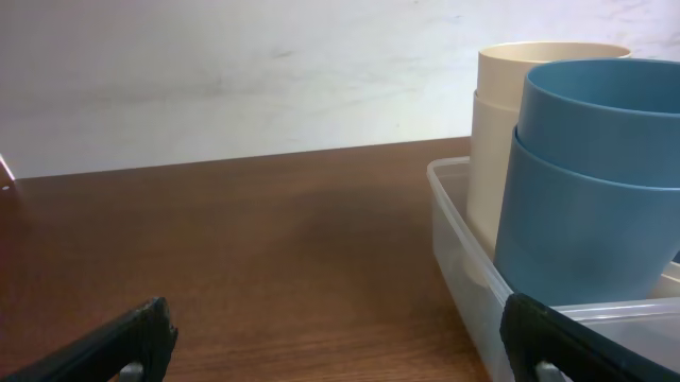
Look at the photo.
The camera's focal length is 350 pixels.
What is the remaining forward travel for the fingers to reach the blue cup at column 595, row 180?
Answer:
62 mm
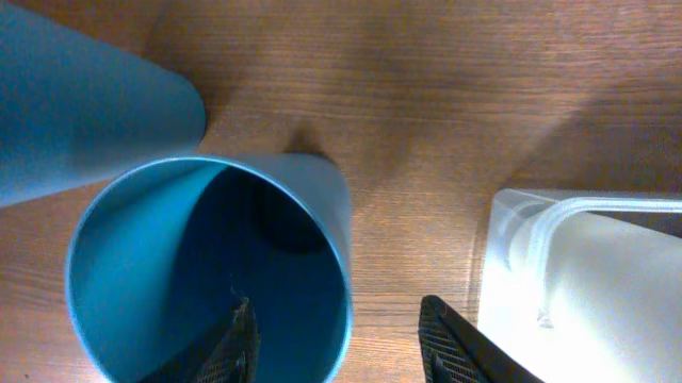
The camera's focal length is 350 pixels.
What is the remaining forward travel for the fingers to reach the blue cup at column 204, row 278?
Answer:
71 mm
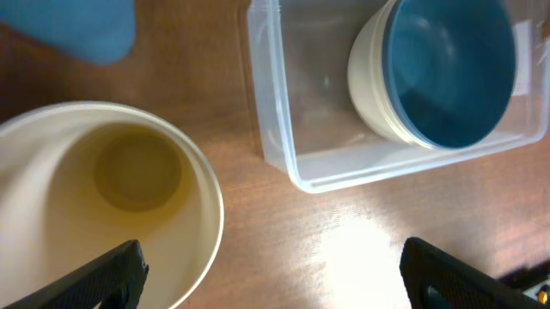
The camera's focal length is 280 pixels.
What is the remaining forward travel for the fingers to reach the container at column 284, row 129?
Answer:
125 mm
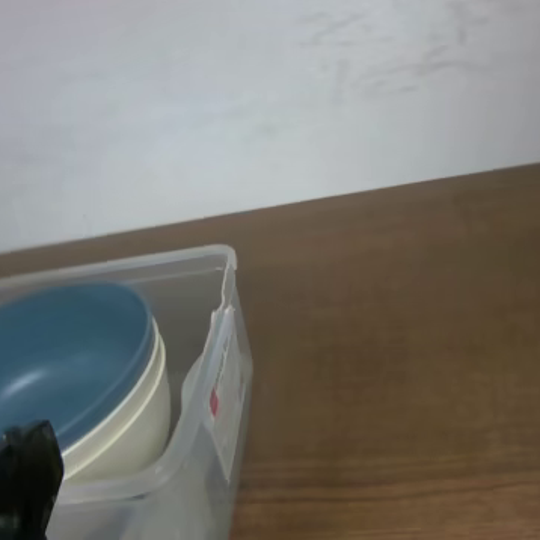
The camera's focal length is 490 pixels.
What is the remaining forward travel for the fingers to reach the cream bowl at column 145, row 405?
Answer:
135 mm
